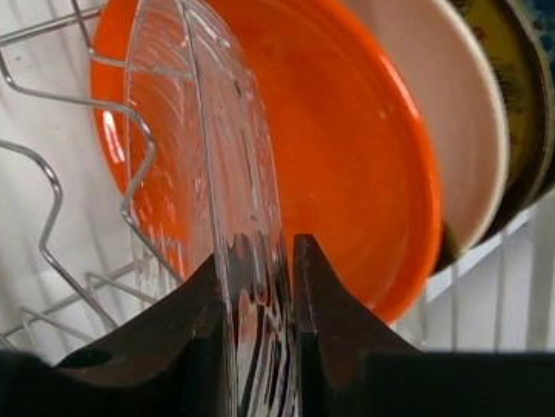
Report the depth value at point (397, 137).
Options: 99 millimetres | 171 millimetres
171 millimetres

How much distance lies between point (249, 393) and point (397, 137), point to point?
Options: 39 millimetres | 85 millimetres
85 millimetres

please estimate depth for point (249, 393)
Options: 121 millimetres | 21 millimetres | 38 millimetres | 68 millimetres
121 millimetres

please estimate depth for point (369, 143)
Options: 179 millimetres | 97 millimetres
179 millimetres

